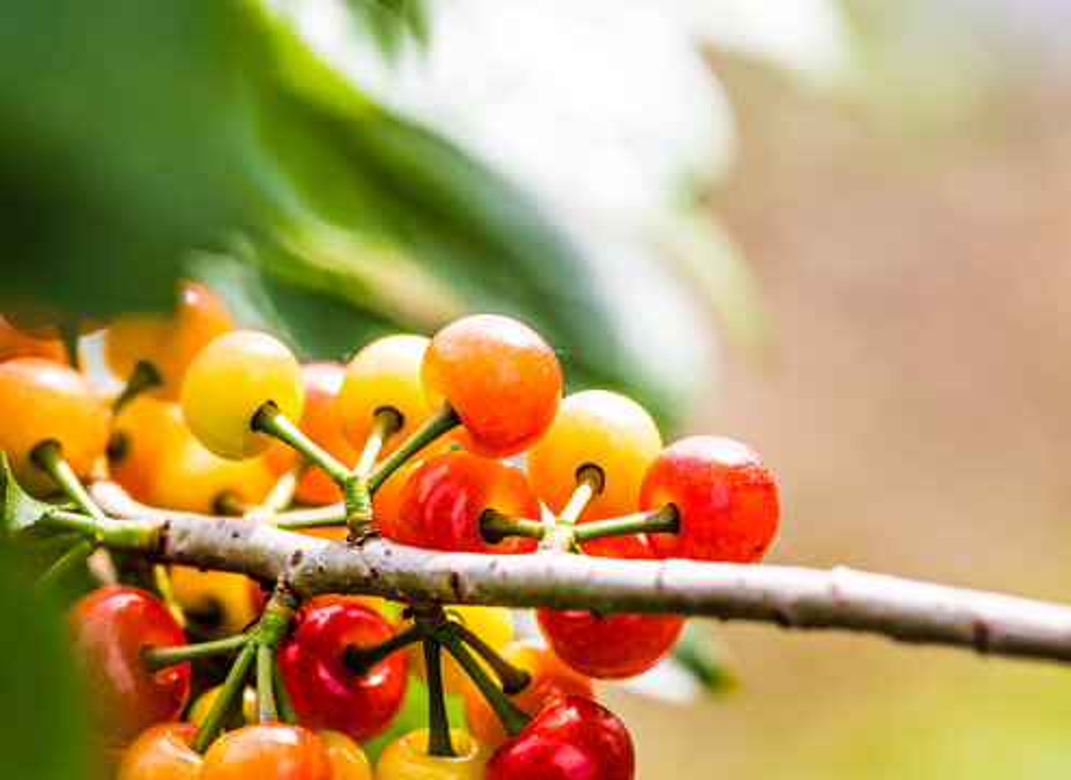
Sanity check: how long is the cherry stem seen at (246, 661) really?
About 1.9 cm
Find the true width of the red cherry seen at (122, 661).
About 1.6 cm
Find the true width of the ripening cherry seen at (603, 449).
About 1.4 cm
How far apart, point to point, are the cherry stem seen at (246, 661) and the red cherry seen at (122, 661)?
About 1.5 cm
Measure how far the ripening cherry seen at (603, 449) and the green stem seen at (484, 685) are from each other.
About 3.0 cm
